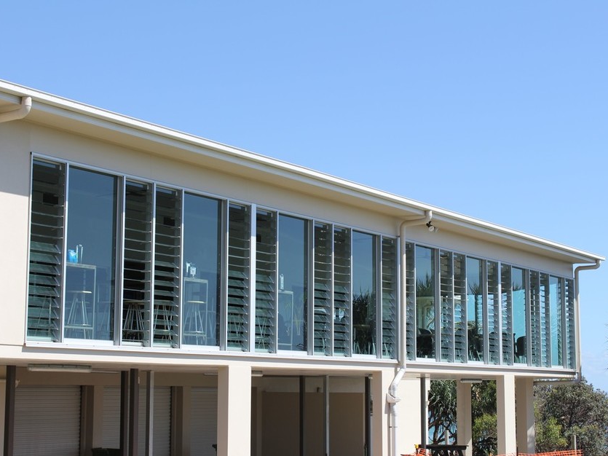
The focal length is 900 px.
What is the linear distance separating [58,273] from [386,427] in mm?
8038

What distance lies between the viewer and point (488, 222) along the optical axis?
65.9ft

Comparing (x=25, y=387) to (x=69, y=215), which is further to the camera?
(x=25, y=387)

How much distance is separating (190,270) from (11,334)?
3212 millimetres

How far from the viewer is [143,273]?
43.0 feet

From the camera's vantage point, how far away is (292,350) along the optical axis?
15633 millimetres

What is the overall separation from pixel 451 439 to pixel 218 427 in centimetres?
2637

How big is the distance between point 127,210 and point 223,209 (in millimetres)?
1982

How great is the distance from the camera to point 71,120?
1185 centimetres

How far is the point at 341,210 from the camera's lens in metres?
17.0

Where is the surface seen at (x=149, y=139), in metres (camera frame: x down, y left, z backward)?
(-1.25, 2.18, -12.78)

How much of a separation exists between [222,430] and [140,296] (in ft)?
9.05

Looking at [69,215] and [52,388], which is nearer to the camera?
[69,215]

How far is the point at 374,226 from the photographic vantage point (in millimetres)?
17748

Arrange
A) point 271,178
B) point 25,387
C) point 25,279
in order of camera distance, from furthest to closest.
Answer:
1. point 25,387
2. point 271,178
3. point 25,279

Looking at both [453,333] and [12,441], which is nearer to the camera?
[12,441]

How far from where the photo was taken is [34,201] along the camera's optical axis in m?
11.9

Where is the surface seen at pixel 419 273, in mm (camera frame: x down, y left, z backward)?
(963, -2451, -19122)

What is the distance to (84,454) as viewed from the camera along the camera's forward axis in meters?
19.2

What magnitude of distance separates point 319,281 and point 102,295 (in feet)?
16.1

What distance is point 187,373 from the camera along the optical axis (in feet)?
70.3

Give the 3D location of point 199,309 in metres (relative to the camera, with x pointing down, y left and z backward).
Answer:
(1.25, 1.61, -13.96)

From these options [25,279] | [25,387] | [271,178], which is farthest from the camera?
[25,387]
